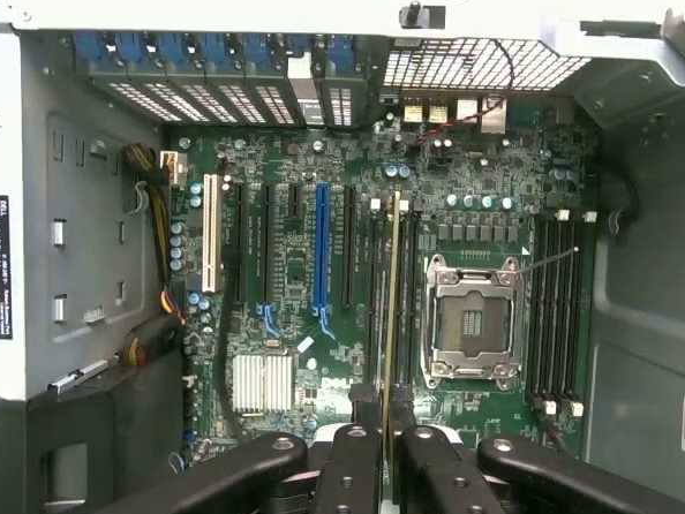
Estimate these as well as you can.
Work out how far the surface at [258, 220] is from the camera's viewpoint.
0.348 m
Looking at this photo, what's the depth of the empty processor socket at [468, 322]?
0.346 m
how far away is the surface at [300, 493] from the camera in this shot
0.096 m
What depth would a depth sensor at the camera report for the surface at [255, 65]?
0.233 m
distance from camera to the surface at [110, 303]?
0.282 m
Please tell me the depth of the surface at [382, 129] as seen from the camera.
0.343 m
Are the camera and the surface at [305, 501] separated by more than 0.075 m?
yep
